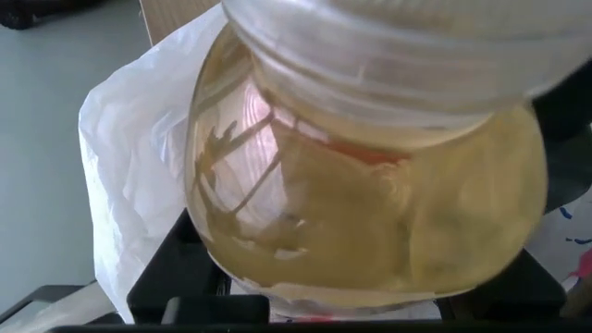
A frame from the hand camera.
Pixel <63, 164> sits 96 cm from the camera.
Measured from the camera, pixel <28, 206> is 88 cm away.
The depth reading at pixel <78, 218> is 87 cm.
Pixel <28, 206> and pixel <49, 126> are 32 cm apart.
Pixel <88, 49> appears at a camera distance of 126 cm.
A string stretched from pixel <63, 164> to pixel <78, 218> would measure 22 cm.
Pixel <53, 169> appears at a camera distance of 95 cm.
